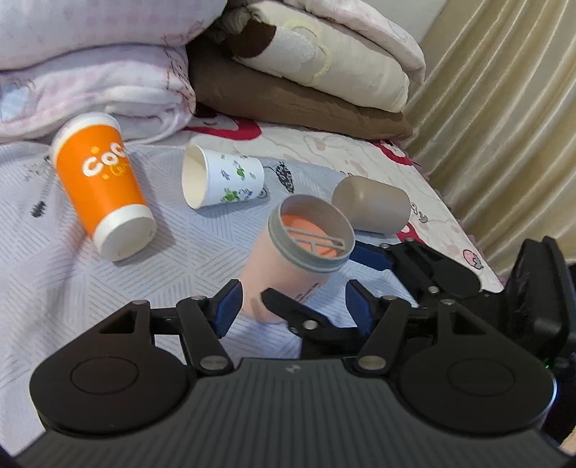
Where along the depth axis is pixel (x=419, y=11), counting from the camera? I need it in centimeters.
87.8 cm
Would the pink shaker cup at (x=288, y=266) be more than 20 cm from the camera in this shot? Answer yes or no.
no
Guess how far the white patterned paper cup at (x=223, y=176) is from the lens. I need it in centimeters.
27.0 cm
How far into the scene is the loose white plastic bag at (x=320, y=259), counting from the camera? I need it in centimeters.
no loose white plastic bag in view
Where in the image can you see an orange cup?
(x=104, y=187)
